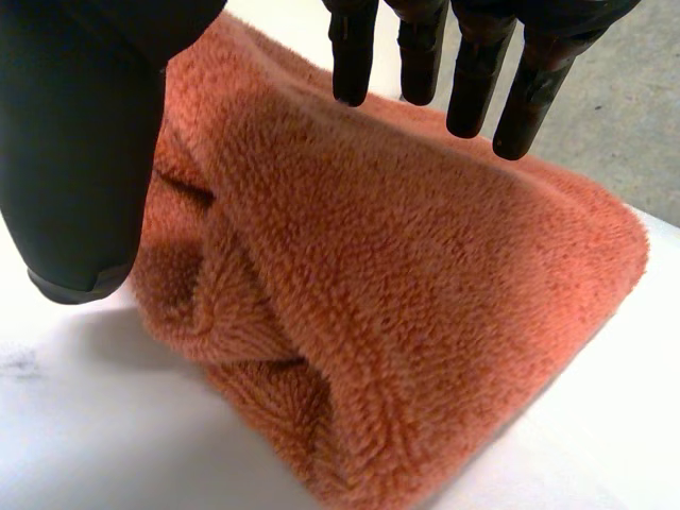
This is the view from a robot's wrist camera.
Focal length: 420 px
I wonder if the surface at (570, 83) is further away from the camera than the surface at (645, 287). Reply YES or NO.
YES
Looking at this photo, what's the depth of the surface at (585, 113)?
Roughly 598 millimetres.
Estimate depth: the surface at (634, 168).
The surface at (634, 168) sits about 559 millimetres away.
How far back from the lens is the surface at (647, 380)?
The camera is 170 millimetres from the surface at (647, 380).
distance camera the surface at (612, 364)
Estimated at 173 millimetres.
